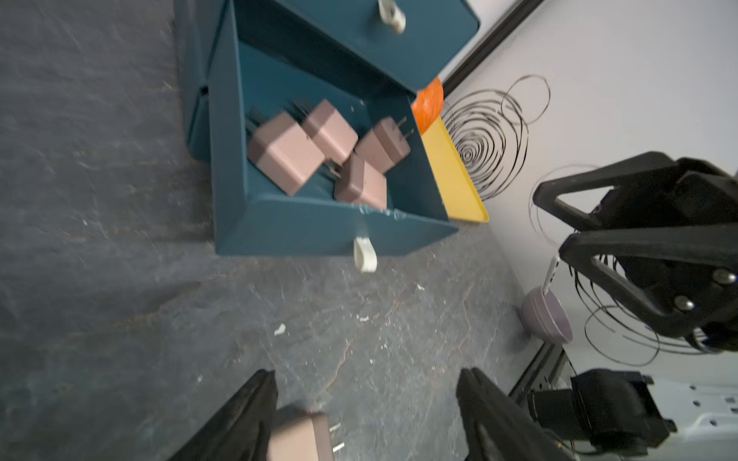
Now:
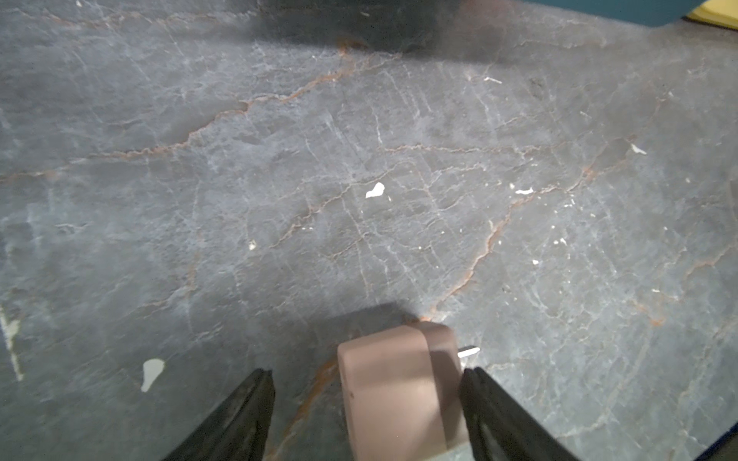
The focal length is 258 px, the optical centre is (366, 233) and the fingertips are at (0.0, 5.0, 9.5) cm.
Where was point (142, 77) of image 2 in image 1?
[128, 270]
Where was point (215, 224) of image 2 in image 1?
[174, 367]
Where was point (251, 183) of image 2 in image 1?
[201, 334]
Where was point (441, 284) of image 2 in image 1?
[319, 385]
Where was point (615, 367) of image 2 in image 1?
[416, 419]
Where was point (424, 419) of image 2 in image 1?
out of view
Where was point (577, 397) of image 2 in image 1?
[397, 442]
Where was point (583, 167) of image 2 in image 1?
[394, 300]
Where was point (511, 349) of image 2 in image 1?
[359, 419]
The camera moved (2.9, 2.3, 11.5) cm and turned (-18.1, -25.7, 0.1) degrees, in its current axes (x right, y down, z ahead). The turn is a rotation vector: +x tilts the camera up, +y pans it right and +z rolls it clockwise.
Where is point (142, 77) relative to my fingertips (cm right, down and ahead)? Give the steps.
Same point in image 1: (128, 270)
Lens distortion: small
Without the rotation = (128, 270) rotated by (18.1, 25.7, -0.1) degrees = (287, 188)
Parallax in x = 287 - 142 = 145 px
Pixels from centre = 287 - 366 = -79 px
Depth = (focal length · move right - pixels from centre · move ahead) / parallax = (258 · 2.9 - (-79) · 11.5) / 145 = (748.2 - (-908.5)) / 145 = 1656.7 / 145 = 11.4 cm
Right of the camera ≈ -9.9 cm
Down from the camera ≈ -6.5 cm
From the fingertips = (right, down, depth) - fingertips = (-9.9, -6.5, 11.4) - (0.0, 5.0, 9.5) = (-9.9, -11.5, 1.9) cm
Would closing now pinch that exact spot? no
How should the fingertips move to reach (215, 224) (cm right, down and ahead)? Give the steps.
Same point in image 1: (174, 367)
Lens distortion: small
Without the rotation = (174, 367) rotated by (18.1, 25.7, -0.1) degrees = (325, 261)
Parallax in x = 325 - 215 = 110 px
Pixels from centre = 325 - 366 = -41 px
Depth = (focal length · move right - pixels from centre · move ahead) / parallax = (258 · 2.9 - (-41) · 11.5) / 110 = (748.2 - (-471.5)) / 110 = 1219.7 / 110 = 11.1 cm
Right of the camera = (x - centre x) · depth / focal length = (215 - 366) · 11.1 / 258 = -6.5 cm
Down from the camera = (y - centre y) · depth / focal length = (224 - 233) · 11.1 / 258 = -0.4 cm
From the fingertips = (right, down, depth) - fingertips = (-6.5, -0.4, 11.1) - (0.0, 5.0, 9.5) = (-6.5, -5.4, 1.6) cm
Would closing now pinch that exact spot? no
